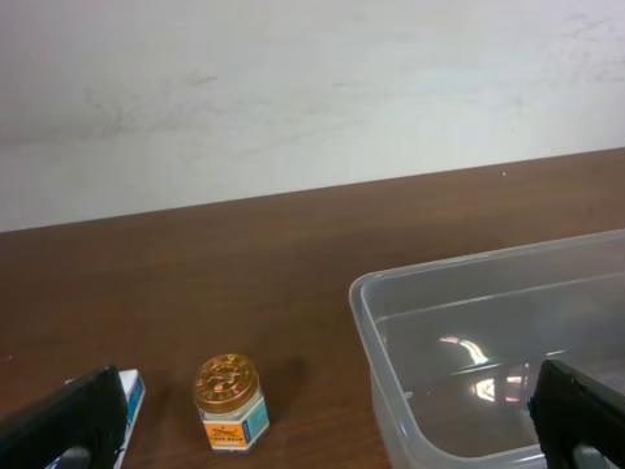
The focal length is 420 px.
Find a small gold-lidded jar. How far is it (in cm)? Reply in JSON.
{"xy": [229, 397], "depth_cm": 25.0}
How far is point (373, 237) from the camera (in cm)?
49.5
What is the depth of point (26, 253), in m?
0.52
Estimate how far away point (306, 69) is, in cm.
55.4
